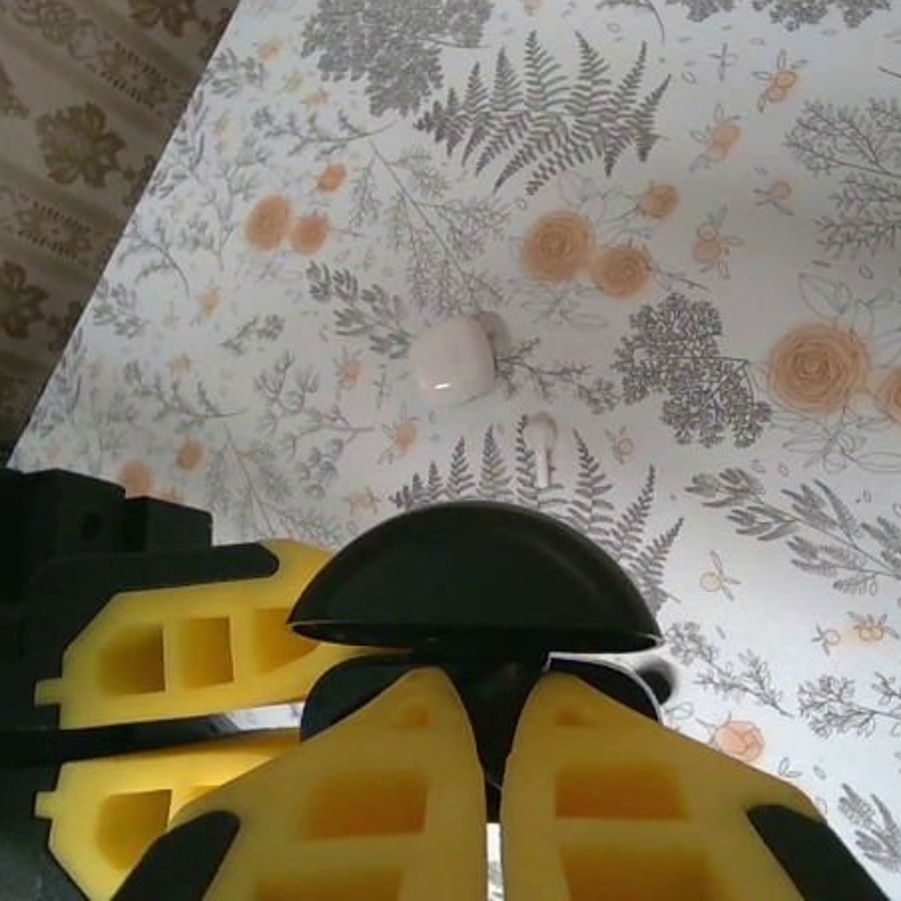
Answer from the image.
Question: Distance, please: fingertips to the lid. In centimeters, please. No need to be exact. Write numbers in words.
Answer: two centimetres

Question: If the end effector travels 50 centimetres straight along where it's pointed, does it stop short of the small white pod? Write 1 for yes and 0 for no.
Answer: 0

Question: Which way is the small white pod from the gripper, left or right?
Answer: left

